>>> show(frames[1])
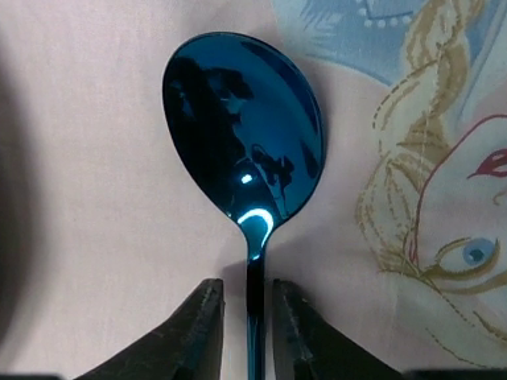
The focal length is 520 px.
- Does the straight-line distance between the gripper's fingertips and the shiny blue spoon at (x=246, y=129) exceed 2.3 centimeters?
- yes
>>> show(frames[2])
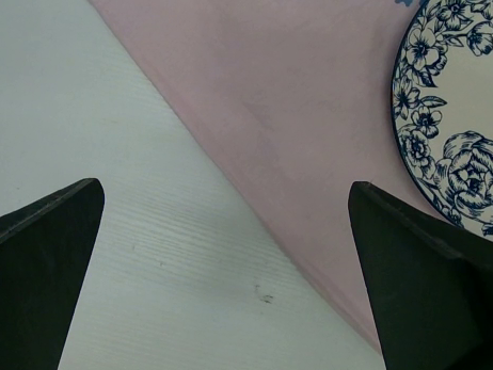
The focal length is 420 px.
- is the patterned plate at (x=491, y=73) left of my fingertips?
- no
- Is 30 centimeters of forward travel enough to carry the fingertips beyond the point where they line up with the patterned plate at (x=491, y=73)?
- yes
